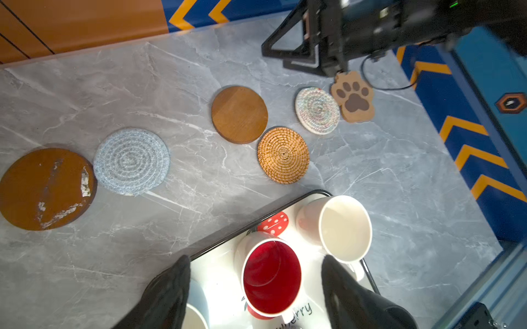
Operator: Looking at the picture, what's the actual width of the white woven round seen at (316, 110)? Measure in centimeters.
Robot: 11.0
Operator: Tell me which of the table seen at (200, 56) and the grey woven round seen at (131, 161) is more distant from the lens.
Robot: table
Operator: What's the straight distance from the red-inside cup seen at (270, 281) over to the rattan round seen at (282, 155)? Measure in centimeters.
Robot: 20.4
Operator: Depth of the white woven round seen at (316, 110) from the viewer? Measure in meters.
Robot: 0.402
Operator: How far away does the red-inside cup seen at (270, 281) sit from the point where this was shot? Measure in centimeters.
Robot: 29.9
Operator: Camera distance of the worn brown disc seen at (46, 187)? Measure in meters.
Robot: 0.262
